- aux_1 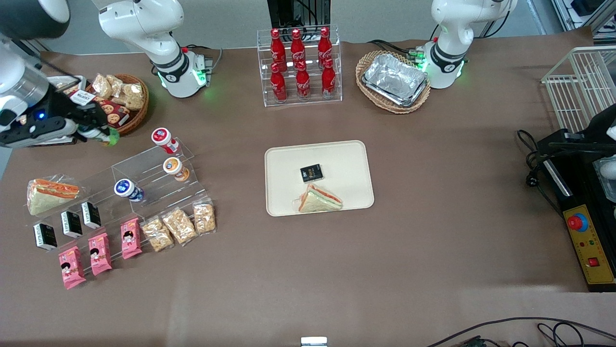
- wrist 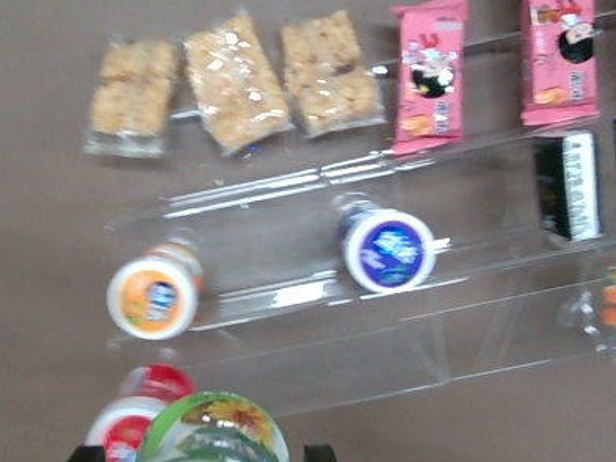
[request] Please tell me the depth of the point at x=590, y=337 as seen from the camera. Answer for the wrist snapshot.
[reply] 597 millimeters
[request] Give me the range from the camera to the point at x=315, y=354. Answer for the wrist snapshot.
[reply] 576 millimeters
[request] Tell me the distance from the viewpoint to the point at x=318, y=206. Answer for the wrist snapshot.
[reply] 563 millimeters
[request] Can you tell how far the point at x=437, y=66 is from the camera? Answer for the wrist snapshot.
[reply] 493 millimeters
